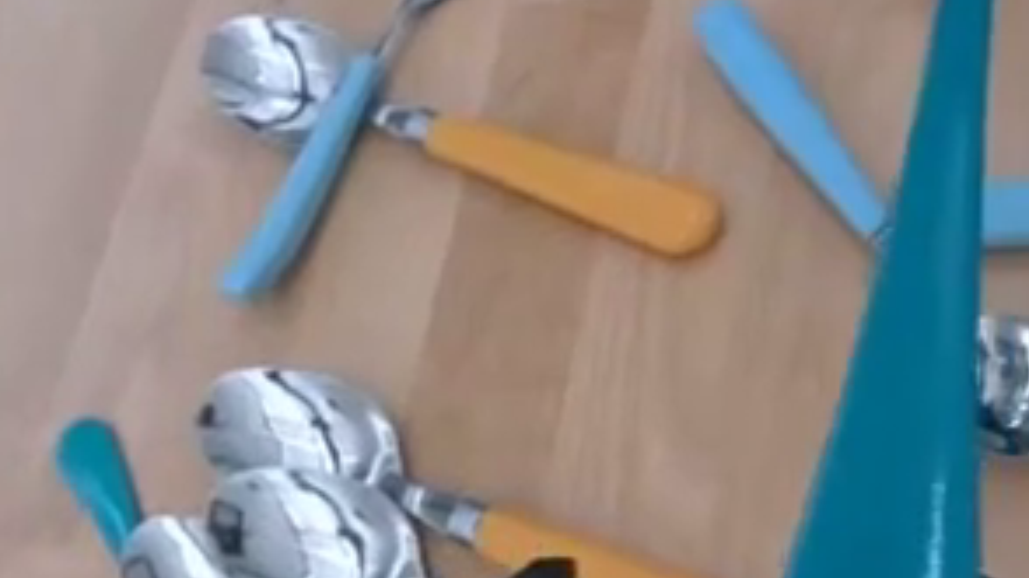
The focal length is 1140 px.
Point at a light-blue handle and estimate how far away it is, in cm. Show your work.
Location: (260, 260)
Endpoints: (242, 295), (380, 63)
Apparent size = √((380 - 242)² + (295 - 63)²) = 270 px
Real size ≈ 8.6 cm
Distance = focal length × real size / apparent size = 1140 × 8.6 / 270 = 36.3 cm
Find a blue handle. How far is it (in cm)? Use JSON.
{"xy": [92, 453], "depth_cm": 35.3}
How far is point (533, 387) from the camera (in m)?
0.300
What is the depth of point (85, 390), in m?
0.369
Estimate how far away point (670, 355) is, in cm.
28.7
